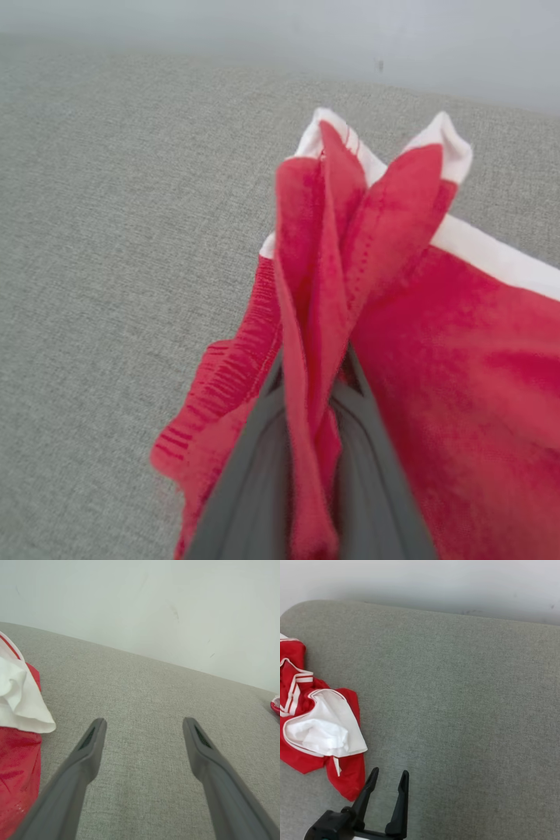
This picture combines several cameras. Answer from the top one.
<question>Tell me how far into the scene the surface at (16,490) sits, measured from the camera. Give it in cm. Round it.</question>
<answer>15 cm</answer>
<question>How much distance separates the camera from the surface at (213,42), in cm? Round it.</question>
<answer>43 cm</answer>
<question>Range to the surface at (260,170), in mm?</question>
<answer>203 mm</answer>
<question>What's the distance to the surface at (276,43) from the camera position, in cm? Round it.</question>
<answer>40 cm</answer>
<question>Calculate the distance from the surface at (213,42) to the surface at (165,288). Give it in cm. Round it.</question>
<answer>37 cm</answer>
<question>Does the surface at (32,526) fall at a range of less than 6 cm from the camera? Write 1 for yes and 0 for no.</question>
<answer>0</answer>
